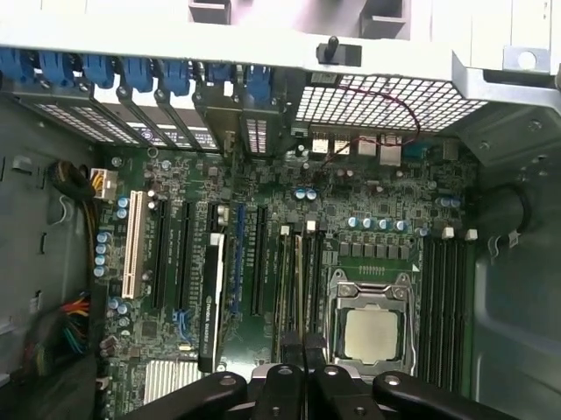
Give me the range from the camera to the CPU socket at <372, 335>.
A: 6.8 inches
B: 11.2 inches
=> B: 11.2 inches
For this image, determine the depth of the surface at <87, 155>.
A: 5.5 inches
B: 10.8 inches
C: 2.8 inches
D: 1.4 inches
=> B: 10.8 inches
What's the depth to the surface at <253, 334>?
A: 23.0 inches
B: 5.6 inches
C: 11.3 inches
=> C: 11.3 inches
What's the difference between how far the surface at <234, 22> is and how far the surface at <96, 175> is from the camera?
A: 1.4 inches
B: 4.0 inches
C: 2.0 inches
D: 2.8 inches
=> C: 2.0 inches
